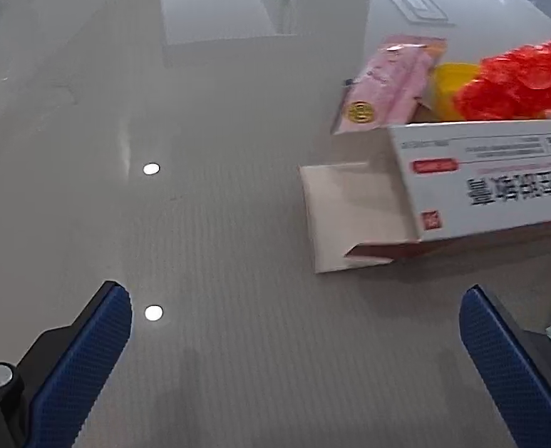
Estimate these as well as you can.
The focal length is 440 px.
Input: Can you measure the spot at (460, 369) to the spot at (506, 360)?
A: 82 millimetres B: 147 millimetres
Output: A
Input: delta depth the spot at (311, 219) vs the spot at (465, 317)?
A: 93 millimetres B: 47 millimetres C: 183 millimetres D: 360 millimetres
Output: A
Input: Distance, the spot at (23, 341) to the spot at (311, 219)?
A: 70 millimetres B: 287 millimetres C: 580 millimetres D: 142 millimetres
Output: D
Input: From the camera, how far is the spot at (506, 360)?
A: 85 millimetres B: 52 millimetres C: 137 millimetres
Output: A
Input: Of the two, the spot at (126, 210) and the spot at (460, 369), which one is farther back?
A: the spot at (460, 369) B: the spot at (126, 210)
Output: B
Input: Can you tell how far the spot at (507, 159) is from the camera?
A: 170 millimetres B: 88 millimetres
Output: A
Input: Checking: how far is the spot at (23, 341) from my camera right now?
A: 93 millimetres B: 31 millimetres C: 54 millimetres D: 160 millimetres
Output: D
